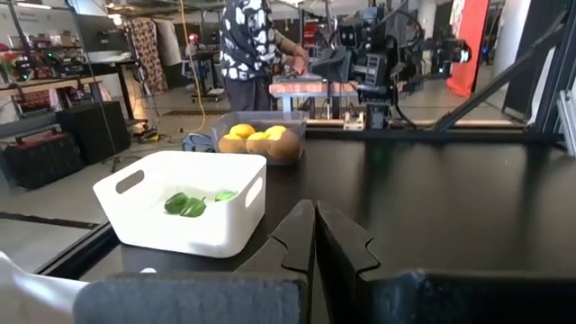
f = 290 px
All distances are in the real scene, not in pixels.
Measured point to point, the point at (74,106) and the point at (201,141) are 3.17 metres apart.
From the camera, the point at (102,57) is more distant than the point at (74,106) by 0.53 metres.
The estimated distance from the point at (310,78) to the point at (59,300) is 1.69 metres.
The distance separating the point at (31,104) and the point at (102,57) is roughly 0.94 metres.
